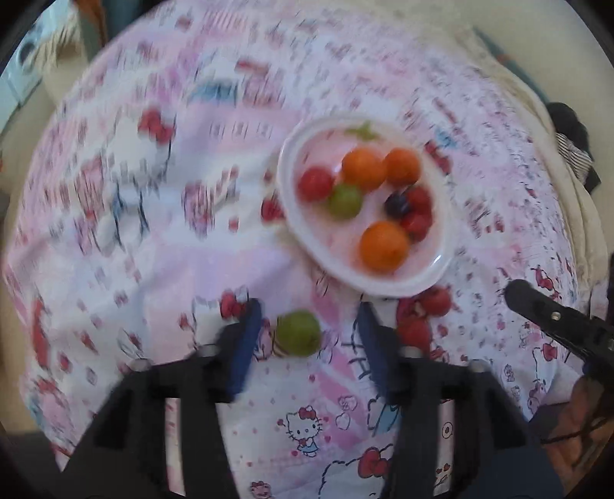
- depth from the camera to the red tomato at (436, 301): 7.5 inches
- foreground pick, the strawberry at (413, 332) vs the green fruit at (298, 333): The green fruit
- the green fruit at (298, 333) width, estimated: 1.2 inches
